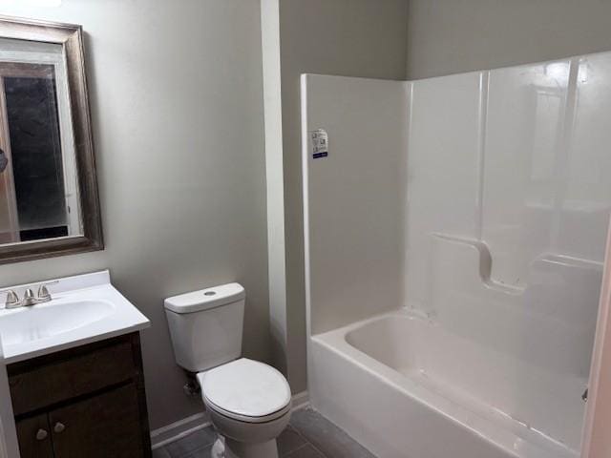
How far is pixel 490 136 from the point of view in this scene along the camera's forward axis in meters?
2.24

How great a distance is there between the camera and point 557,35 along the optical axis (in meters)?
2.02

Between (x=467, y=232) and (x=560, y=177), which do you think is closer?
(x=560, y=177)

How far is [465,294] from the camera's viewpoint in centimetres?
242

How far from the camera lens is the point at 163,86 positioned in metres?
2.05

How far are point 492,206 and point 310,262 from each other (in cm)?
96

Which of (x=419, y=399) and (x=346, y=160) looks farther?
(x=346, y=160)

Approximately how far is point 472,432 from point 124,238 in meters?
1.64

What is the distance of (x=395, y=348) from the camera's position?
2676 mm

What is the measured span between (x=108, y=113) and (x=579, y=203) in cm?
204

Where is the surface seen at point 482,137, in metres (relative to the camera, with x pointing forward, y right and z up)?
(2.27, 0.88, 0.45)

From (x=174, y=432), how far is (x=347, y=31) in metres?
2.24

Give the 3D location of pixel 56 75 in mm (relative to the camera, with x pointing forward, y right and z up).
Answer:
(1788, -978, 602)

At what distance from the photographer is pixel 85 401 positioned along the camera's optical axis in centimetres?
156

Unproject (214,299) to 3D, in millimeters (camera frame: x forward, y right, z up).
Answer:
(2129, -427, -328)

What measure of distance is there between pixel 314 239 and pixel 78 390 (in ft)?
4.19

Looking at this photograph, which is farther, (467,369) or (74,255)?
(467,369)

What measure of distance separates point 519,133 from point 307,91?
1.02 meters

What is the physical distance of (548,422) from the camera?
2072mm

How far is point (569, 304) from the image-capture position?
1.98 meters

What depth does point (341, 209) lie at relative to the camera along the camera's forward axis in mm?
2457
